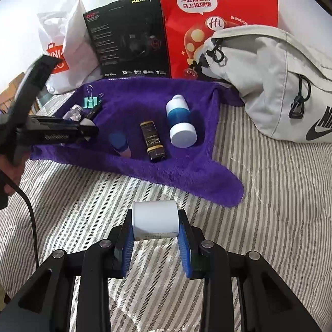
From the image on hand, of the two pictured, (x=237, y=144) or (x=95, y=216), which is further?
(x=237, y=144)

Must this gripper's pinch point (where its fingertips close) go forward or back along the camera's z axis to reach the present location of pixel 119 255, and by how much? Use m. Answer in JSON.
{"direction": "back", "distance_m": 0.059}

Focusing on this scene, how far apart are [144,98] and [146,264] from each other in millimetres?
297

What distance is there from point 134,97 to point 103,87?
94 millimetres

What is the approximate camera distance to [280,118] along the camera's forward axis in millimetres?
180

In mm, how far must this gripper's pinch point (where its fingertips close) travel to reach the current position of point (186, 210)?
60

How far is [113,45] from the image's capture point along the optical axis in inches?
11.85

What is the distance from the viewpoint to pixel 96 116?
287 millimetres

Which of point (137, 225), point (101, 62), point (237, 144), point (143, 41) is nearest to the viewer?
point (137, 225)

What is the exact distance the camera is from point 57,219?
0.597ft

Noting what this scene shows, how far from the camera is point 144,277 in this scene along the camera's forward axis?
0.14 metres

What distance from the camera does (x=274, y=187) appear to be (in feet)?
0.59

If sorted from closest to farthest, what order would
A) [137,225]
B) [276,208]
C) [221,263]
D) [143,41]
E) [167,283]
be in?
[221,263], [137,225], [167,283], [276,208], [143,41]

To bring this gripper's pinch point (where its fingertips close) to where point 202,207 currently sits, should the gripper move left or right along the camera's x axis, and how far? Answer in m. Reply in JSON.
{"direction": "right", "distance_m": 0.050}

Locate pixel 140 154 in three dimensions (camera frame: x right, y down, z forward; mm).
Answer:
(-36, -17, 224)

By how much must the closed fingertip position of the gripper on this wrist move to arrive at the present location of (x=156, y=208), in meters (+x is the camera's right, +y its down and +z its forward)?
(0.000, -0.014, -0.022)

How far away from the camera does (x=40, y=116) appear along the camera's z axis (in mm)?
187

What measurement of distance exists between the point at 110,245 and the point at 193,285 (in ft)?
0.38

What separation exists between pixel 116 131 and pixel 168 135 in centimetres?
9.0

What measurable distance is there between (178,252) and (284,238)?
0.14 meters

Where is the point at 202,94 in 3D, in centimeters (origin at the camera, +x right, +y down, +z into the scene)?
(7.0, -13.6, 26.9)

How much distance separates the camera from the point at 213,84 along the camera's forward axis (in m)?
0.25

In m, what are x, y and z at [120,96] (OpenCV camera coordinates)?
(-0.100, -0.157, 0.319)

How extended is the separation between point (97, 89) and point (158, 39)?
0.627 feet

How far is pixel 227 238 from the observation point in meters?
0.15

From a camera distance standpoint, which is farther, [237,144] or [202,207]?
[237,144]

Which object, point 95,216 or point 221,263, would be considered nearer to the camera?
point 221,263
